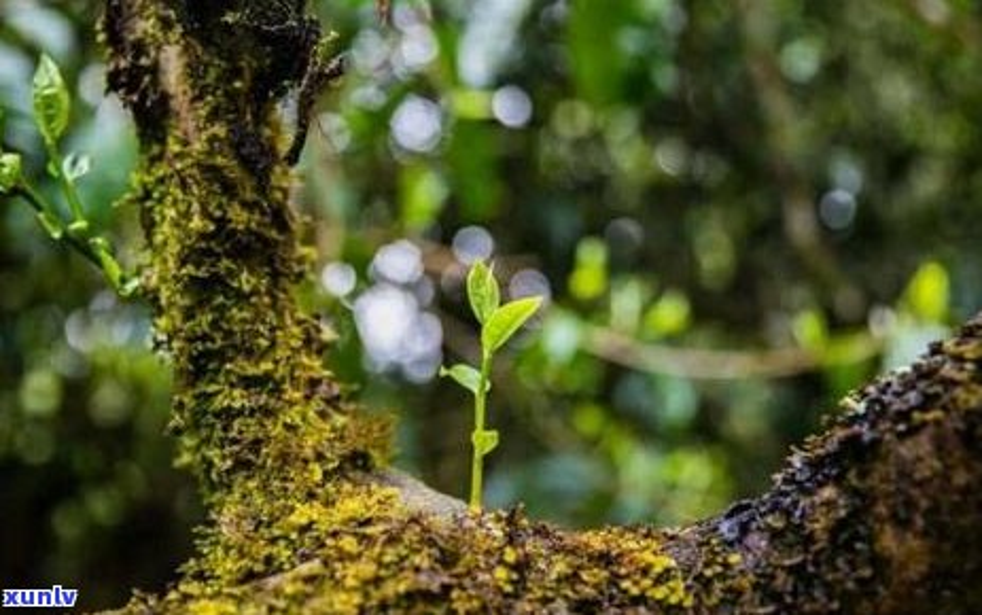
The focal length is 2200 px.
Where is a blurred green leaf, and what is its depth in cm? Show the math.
Location: (49, 100)
Edge pixels: (45, 54), (54, 143)
Apparent size = √((54 - 45)² + (143 - 54)²) = 89 px
Real size ≈ 2.6 cm
Distance = focal length · real size / apparent size = 2200 · 2.6 / 89 = 64.3 cm
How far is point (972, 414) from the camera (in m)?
0.483
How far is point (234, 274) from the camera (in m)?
0.597
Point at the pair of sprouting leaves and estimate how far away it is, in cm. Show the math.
Location: (491, 340)
Edge pixels: (476, 450), (491, 268)
Apparent size = √((491 - 476)² + (450 - 268)²) = 183 px
Real size ≈ 4.8 cm
Distance = focal length · real size / apparent size = 2200 · 4.8 / 183 = 57.7 cm
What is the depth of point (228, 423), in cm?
58.3
